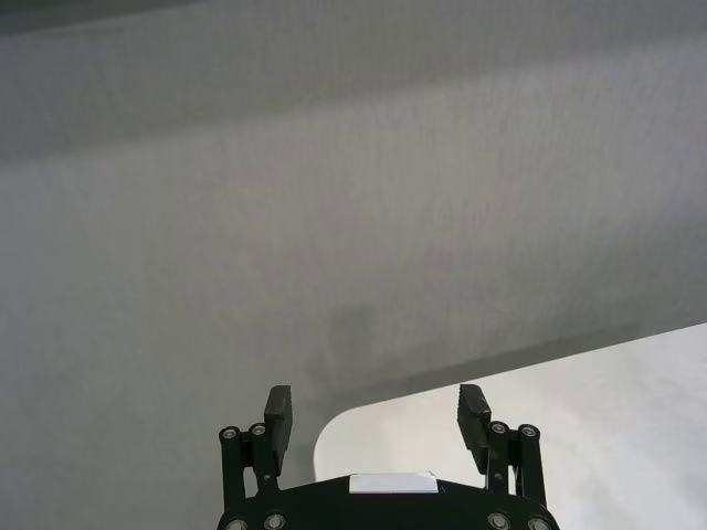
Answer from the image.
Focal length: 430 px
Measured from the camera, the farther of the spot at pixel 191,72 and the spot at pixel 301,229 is the spot at pixel 301,229.
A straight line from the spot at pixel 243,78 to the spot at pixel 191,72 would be 2 inches long.
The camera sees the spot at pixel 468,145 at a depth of 17 inches.
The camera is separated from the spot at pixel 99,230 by 18 inches.
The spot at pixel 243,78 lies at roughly 15 inches from the camera.
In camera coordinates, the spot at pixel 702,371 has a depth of 17 inches.
